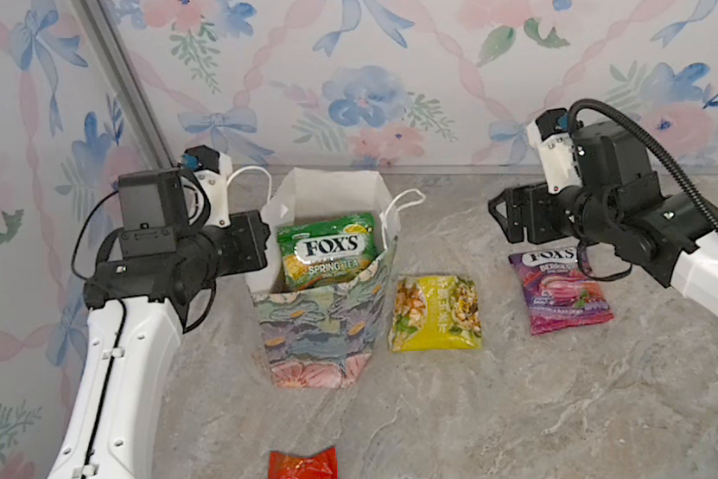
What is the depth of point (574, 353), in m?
0.99
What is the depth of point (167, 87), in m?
1.12
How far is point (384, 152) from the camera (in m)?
1.24
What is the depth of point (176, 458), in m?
0.89
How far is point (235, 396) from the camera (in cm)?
94.4
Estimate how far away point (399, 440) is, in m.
0.90
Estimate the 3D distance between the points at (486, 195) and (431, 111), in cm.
18.5
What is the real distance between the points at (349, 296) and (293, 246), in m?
0.12
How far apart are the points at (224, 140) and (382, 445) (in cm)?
65.8
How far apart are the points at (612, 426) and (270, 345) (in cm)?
49.0
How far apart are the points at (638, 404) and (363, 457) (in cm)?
40.3
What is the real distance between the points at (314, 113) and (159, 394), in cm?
74.3
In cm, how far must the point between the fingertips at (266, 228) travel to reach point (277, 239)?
2.4
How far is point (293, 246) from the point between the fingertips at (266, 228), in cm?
4.4
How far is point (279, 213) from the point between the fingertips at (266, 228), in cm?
5.6
